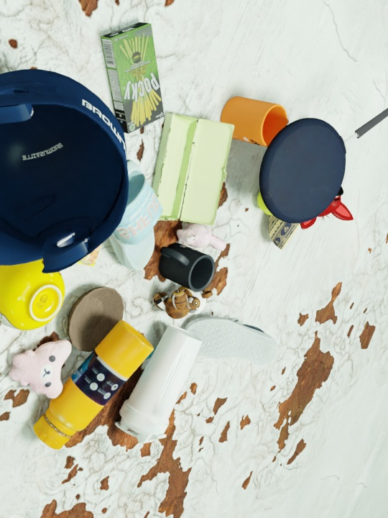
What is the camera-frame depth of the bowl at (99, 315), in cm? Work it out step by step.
Opposite edges: (116, 291), (70, 341)
Actual span across the line of sight: about 11.5 cm
Span in the image = sqrt((116 - 70)^2 + (341 - 291)^2) = 68 px
Focal length: about 660 px
Distance = focal length * actual span / span in the image = 660 * 11.5 / 68 = 111.6 cm
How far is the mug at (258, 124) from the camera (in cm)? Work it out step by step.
Opposite edges: (221, 112), (287, 124)
Actual span across the line of sight: about 12.4 cm
Span in the image = sqrt((287 - 221)^2 + (124 - 112)^2) = 67 px
Distance = focal length * actual span / span in the image = 660 * 12.4 / 67 = 122.1 cm
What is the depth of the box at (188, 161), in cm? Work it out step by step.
Opposite edges: (201, 118), (182, 221)
Actual span across the line of sight: about 18.4 cm
Span in the image = sqrt((201 - 182)^2 + (221 - 118)^2) = 105 px
Distance = focal length * actual span / span in the image = 660 * 18.4 / 105 = 115.7 cm
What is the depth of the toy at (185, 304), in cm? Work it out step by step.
Opposite edges: (155, 306), (210, 292)
Actual span across the line of sight: about 10.8 cm
Span in the image = sqrt((210 - 155)^2 + (306 - 292)^2) = 57 px
Distance = focal length * actual span / span in the image = 660 * 10.8 / 57 = 125.1 cm
